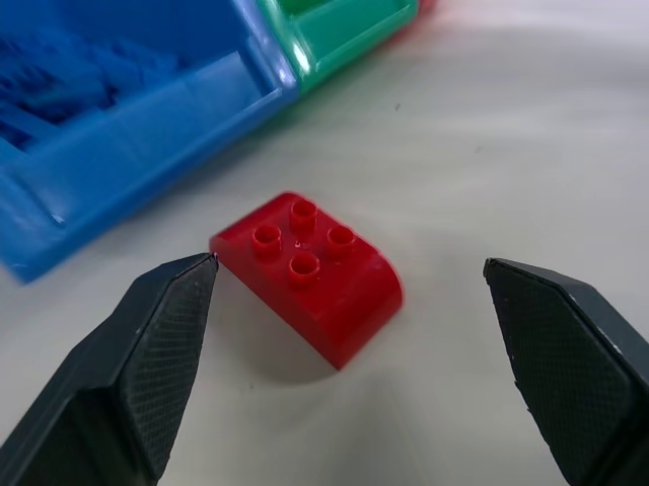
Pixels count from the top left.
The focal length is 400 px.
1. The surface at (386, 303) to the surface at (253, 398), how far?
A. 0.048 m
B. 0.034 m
A
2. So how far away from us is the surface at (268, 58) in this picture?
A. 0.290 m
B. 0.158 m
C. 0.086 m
B
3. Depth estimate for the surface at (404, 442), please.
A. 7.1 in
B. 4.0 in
B
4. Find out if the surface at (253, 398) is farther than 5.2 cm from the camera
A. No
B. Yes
B
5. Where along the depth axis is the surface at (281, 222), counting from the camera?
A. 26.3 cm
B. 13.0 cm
B
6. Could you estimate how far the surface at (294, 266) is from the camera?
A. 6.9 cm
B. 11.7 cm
B
